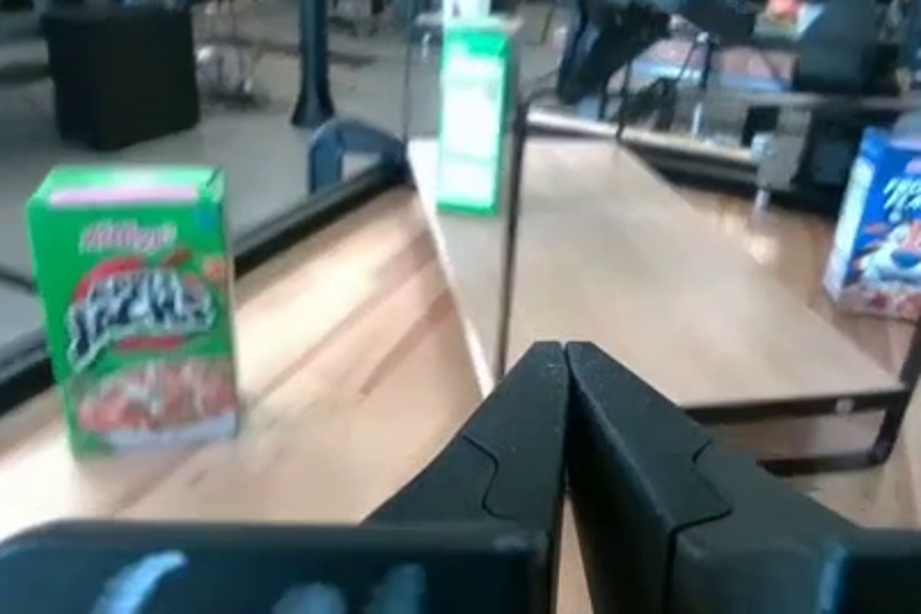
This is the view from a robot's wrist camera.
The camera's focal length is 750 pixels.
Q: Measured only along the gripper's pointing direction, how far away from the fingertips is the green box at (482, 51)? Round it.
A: 39 centimeters
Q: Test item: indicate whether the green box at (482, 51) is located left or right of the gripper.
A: left
